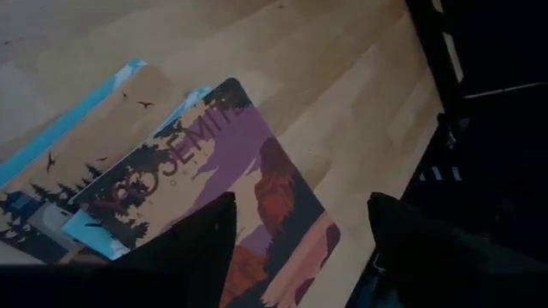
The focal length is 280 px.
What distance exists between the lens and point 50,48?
0.199m

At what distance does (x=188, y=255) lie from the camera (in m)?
0.061

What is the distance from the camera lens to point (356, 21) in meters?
0.445

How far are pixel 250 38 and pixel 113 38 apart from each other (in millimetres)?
140

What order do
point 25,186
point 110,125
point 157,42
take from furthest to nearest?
1. point 157,42
2. point 110,125
3. point 25,186

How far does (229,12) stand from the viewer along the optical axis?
0.296m

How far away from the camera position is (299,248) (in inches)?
11.31

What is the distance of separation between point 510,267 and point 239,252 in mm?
218

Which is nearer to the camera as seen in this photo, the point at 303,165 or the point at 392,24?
the point at 303,165

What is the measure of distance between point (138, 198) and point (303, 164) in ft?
0.654

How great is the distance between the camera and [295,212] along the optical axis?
0.939ft

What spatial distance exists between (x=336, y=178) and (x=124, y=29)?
29.4 cm

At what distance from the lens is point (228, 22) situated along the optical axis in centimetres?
29.4

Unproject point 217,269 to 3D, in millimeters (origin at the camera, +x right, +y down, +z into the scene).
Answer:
(-17, 35, 83)

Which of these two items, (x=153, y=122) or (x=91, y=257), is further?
(x=153, y=122)

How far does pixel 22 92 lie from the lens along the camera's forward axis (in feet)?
0.617

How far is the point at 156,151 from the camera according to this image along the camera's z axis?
0.209 meters

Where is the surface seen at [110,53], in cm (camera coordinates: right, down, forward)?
(-13.0, -8.1, 22.3)

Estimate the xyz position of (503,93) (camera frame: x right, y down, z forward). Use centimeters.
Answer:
(50.0, -13.2, 59.8)

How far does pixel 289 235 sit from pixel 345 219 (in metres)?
0.141

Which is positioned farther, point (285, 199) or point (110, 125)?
point (285, 199)

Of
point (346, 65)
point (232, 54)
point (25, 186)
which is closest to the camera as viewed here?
point (25, 186)

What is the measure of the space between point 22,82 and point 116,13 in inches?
3.46
